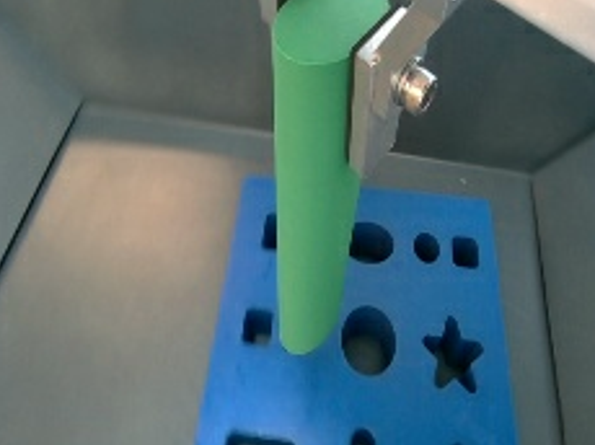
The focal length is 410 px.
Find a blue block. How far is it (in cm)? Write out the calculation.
Position in the image: (404, 417)
Opposite edges: (213, 354), (505, 354)
Apparent size = 505 - 213 = 292 px
True size ≈ 22.6 cm
Distance from the camera = focal length × true size / apparent size = 410 × 22.6 / 292 = 31.7 cm
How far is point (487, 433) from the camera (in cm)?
28.6
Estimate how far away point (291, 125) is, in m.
0.122
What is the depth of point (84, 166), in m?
0.457
